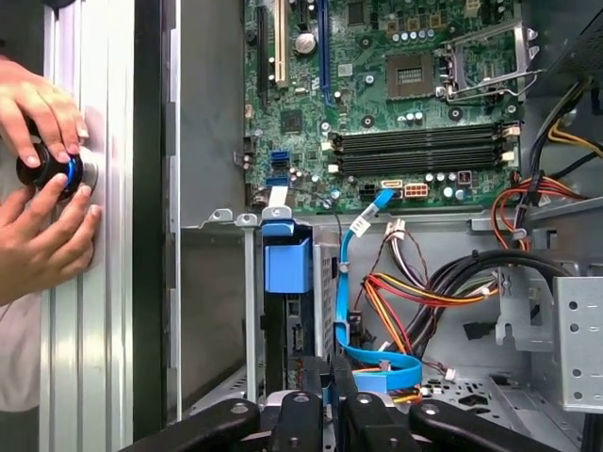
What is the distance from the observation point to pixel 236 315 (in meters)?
0.34

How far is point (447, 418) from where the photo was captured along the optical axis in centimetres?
10.0

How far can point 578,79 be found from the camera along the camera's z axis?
0.952 feet

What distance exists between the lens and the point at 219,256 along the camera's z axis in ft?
1.03

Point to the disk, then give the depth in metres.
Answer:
(285, 311), 0.213 metres

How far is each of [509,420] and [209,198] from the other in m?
0.27

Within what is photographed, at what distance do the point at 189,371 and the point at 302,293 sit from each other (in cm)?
10.6

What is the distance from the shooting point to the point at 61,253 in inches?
15.84

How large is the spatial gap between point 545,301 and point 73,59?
55.3 cm

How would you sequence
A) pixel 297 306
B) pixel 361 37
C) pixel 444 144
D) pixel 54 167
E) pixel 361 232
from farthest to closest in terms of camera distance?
pixel 54 167, pixel 361 37, pixel 444 144, pixel 361 232, pixel 297 306

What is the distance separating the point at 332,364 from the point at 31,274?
1.321 feet

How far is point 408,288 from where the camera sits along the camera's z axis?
269mm

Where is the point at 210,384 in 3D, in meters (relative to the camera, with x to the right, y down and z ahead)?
(-0.069, 0.117, 0.281)

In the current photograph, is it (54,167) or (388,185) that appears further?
(54,167)

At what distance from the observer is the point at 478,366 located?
1.069ft

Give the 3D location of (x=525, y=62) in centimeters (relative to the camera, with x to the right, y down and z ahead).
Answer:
(17.6, -13.3, 29.0)

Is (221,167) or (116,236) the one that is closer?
(221,167)

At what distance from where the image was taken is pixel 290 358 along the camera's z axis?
0.688 feet
